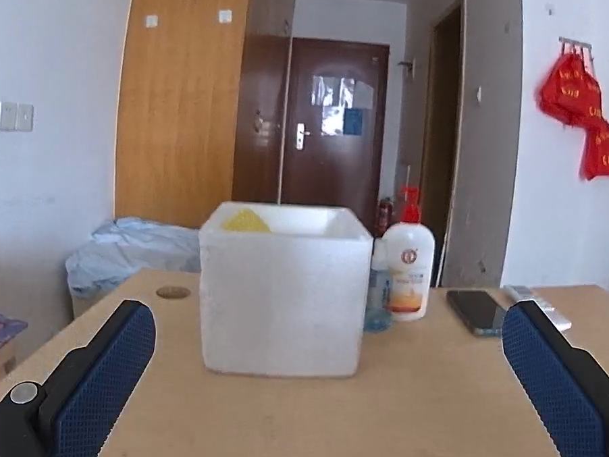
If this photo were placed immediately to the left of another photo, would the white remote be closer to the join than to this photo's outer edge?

Yes.

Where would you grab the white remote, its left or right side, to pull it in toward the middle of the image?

Left.

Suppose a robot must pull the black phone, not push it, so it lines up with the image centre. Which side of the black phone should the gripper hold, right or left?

Left.

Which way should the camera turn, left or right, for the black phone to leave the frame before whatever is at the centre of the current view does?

Left.

